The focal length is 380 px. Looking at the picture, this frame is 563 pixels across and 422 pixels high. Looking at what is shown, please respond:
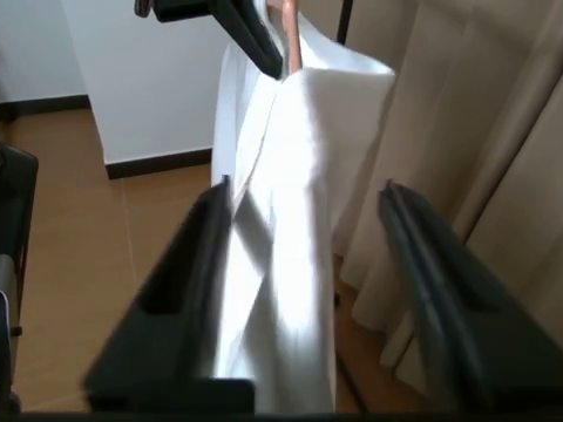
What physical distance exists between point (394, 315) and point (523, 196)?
0.679 metres

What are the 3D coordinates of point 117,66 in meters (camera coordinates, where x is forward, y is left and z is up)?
(1.654, 0.727, 0.644)

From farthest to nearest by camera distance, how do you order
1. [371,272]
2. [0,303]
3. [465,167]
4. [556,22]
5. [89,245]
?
1. [89,245]
2. [371,272]
3. [465,167]
4. [556,22]
5. [0,303]

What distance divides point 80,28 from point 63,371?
4.324 ft

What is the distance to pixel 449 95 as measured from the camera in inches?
31.37

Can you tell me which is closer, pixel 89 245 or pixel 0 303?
pixel 0 303

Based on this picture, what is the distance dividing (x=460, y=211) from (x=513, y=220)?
4.53 inches

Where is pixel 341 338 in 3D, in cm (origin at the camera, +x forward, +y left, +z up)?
(136.7, -22.0, -46.5)

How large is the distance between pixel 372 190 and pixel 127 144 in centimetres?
131.7

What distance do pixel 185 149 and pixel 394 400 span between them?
1.522m

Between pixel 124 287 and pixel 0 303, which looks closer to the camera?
pixel 0 303

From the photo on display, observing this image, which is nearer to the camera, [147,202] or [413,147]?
[413,147]

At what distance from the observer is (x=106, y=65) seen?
1637 millimetres

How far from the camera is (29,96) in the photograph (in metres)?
2.129

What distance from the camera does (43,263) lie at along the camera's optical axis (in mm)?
1484

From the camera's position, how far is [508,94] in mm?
700

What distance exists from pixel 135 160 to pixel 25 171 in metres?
1.506

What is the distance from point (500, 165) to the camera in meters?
0.729

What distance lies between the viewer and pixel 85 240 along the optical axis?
1.602 m

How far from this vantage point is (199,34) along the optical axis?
5.550 feet

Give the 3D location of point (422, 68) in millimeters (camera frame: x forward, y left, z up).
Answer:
(859, -325, 327)

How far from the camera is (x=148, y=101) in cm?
179.3

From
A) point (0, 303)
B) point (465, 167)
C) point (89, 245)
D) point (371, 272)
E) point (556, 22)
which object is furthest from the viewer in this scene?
point (89, 245)
